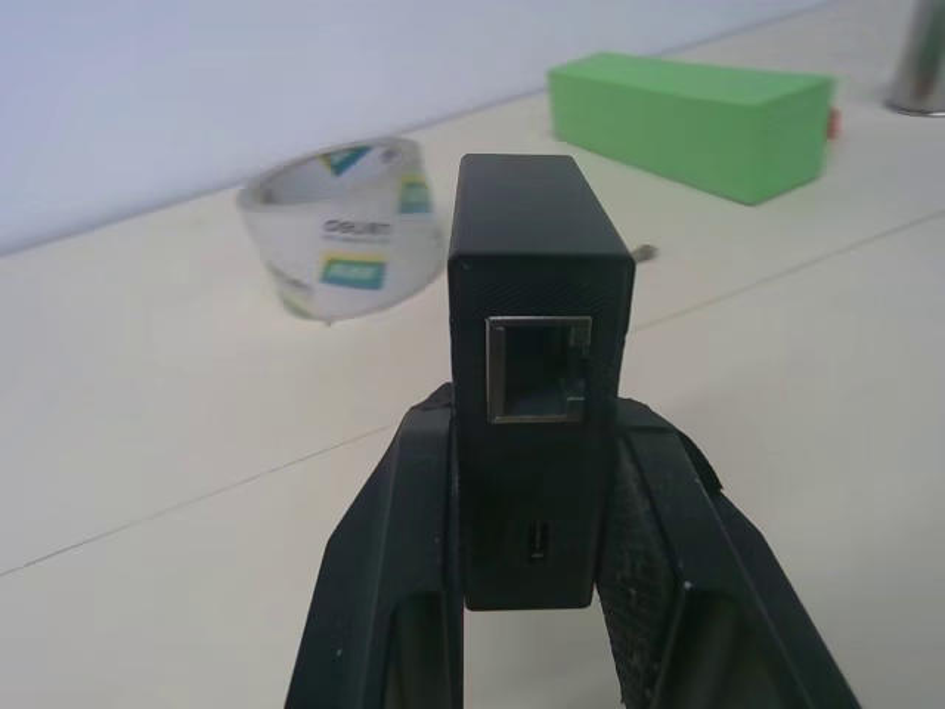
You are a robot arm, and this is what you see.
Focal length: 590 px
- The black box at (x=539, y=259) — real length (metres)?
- Estimated 0.07 metres.
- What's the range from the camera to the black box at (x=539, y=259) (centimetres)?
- Roughly 7 centimetres from the viewpoint.
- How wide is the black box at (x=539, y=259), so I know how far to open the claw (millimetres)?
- It measures about 20 millimetres.
